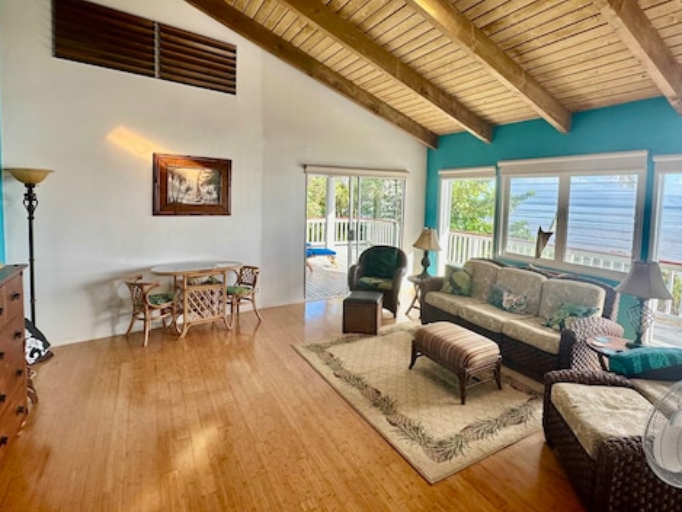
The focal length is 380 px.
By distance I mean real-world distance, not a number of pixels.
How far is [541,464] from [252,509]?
65.9 inches

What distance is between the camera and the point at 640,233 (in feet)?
11.7

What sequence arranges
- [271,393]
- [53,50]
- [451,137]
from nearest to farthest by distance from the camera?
[271,393] < [53,50] < [451,137]

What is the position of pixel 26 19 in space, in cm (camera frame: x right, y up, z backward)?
(-292, 224, -376)

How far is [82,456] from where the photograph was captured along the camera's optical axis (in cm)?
260

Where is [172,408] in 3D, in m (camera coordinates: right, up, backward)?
(-1.20, -1.09, -3.10)

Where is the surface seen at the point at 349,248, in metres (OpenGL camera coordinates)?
(0.21, 0.19, -7.24)

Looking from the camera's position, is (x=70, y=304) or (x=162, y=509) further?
(x=70, y=304)

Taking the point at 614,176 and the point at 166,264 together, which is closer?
the point at 614,176

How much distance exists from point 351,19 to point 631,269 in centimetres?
350

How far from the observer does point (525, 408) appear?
2.92m

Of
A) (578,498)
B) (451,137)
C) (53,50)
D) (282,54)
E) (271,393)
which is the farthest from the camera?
(451,137)

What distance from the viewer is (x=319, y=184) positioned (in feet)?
26.1

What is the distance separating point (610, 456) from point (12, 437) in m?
3.31

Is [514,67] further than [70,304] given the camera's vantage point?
No

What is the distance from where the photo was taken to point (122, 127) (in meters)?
4.29

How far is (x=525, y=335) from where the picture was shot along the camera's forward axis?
3.30 meters

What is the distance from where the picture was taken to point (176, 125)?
455 cm

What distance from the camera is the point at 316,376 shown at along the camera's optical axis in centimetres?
354

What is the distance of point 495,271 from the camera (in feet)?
13.9

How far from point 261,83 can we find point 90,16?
178 cm

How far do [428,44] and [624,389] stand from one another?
3475 millimetres

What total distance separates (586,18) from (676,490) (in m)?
3.12
